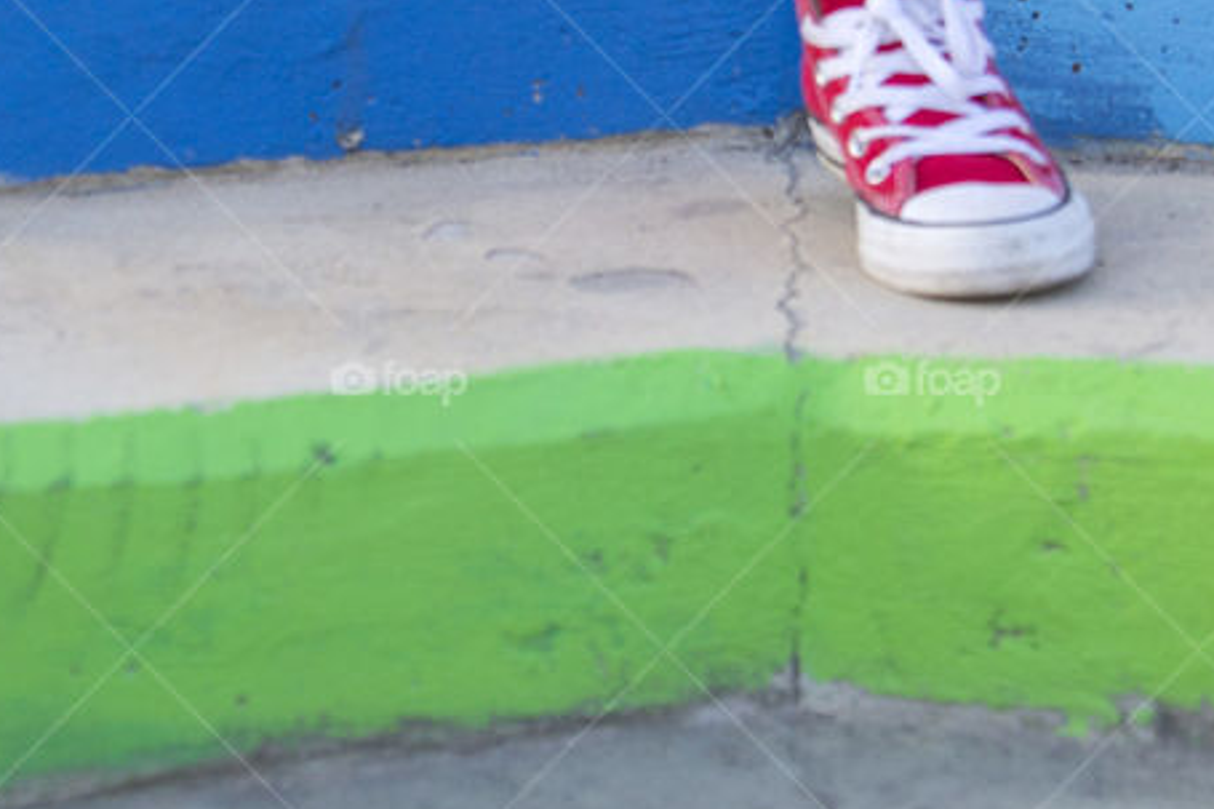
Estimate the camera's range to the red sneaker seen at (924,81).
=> 1.32 metres
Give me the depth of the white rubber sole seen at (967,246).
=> 1.28 metres
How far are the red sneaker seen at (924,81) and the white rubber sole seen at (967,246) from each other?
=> 0.08 metres
